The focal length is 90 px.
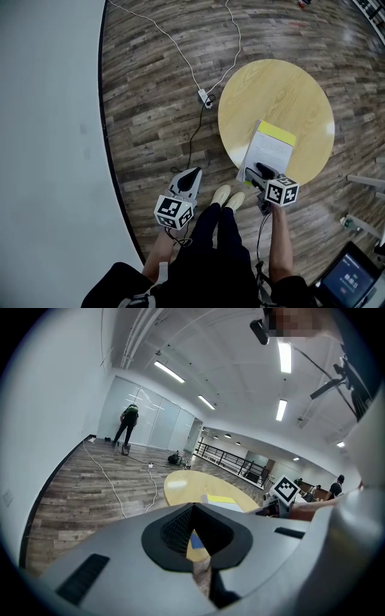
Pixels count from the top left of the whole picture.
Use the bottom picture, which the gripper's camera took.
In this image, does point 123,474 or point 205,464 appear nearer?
point 123,474

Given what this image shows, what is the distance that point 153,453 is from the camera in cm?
327.2

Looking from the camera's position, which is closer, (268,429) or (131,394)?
(131,394)

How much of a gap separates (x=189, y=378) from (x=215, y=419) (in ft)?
9.453

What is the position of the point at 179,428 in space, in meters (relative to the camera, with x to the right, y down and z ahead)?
(-0.720, -1.751, 4.749)

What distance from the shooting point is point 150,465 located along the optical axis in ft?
6.859

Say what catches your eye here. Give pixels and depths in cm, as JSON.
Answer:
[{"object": "table", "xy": [187, 485], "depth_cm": 45.8}]

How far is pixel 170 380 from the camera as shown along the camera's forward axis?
10.762 ft

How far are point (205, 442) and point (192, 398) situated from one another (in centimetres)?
320.6

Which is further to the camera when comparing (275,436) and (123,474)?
(275,436)

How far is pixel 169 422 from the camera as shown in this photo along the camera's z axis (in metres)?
4.213

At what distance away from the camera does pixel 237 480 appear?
3.744m

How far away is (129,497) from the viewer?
3.316 ft

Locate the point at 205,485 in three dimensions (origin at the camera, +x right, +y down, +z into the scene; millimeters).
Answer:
(73, 152, 543)

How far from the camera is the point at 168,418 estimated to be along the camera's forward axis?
411.5 centimetres

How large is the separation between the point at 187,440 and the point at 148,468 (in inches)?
177.48

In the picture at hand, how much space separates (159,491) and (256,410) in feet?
17.550

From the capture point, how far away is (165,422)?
4081 mm
